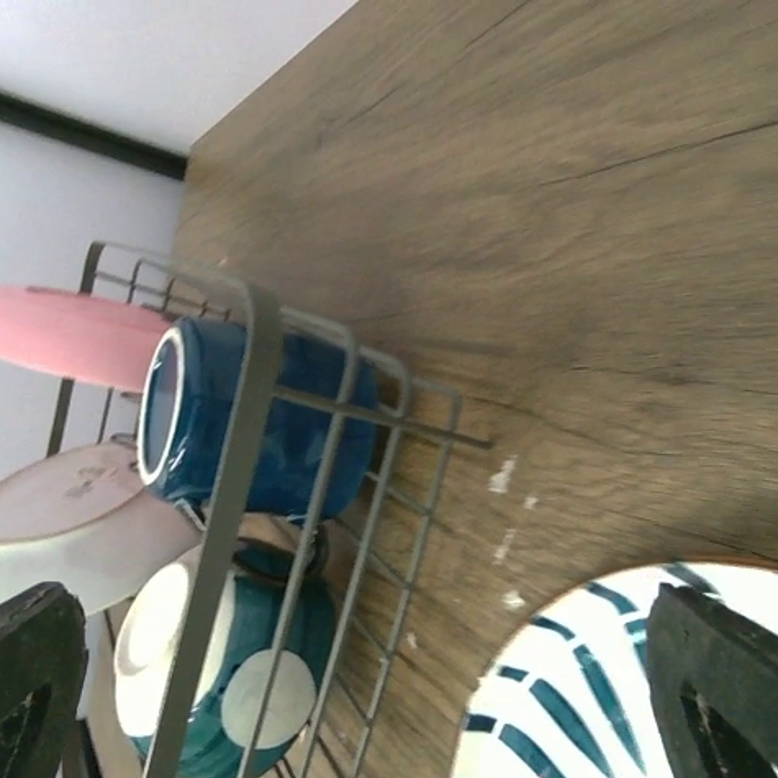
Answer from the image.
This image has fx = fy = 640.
[request] If the gripper were directly over the mug located at x=297, y=449 but should be over the pale plate underside located at x=49, y=531, which way should it shift to correct the error, left or right?
[reply] left
[request] Setting something down next to the mug located at x=297, y=449 but not between the pale plate underside located at x=49, y=531 and the mug located at x=297, y=449, which side of the mug located at x=297, y=449 should it go, left or right?
[reply] right
